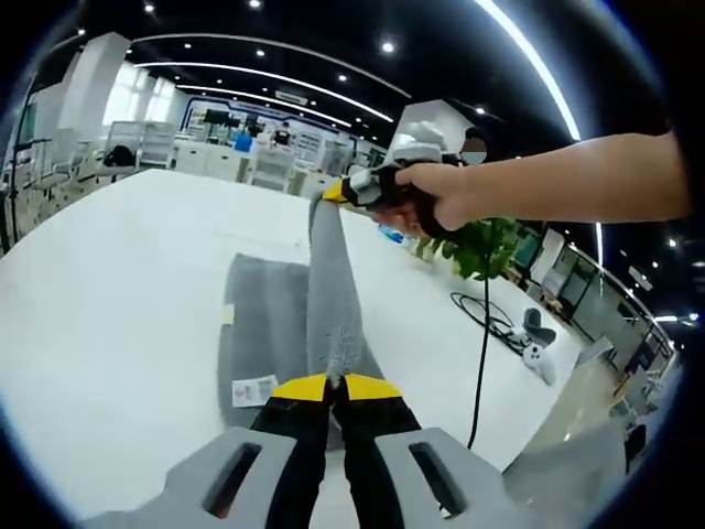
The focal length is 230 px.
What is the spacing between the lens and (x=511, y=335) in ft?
1.712

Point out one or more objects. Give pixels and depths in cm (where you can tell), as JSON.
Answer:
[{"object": "white table", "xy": [98, 287]}, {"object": "black cable", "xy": [480, 320]}, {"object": "potted plant", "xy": [485, 246], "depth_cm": 63.3}, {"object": "white controller", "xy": [533, 359], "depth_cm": 42.6}, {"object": "grey towel", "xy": [264, 331], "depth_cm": 28.2}]

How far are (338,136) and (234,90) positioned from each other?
3.187 meters

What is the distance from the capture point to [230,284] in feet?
1.095

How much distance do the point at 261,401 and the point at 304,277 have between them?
0.275m

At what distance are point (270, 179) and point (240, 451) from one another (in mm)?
2786

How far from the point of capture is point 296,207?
898 mm

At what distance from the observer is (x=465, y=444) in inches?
8.09

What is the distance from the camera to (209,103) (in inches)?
165.04

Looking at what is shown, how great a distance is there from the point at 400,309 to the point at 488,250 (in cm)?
39.0

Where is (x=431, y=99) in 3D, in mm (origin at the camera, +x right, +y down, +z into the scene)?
(1443, -2839, 2977)

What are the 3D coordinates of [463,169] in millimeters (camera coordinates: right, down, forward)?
(129, -109, 215)

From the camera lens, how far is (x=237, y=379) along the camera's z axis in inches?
8.00

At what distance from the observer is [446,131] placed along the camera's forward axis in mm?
2797

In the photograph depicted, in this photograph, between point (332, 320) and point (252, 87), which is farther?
point (252, 87)

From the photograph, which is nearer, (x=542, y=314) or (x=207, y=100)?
(x=542, y=314)

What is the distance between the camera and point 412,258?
0.863 meters

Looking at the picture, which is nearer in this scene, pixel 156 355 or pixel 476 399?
pixel 156 355
